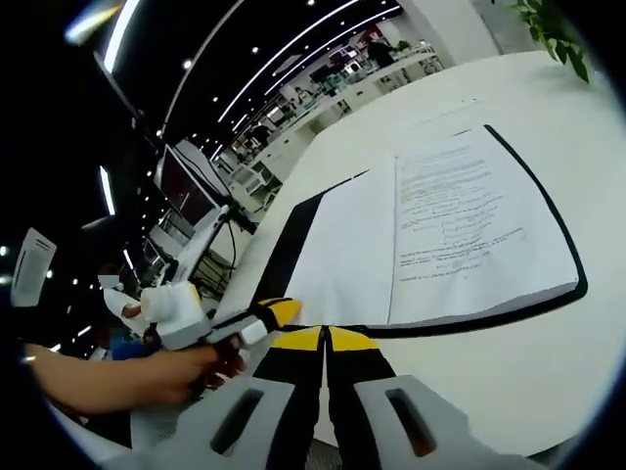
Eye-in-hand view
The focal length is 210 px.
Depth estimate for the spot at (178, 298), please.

178 mm

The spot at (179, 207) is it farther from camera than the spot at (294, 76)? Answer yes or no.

no

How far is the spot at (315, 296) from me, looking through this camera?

267 mm

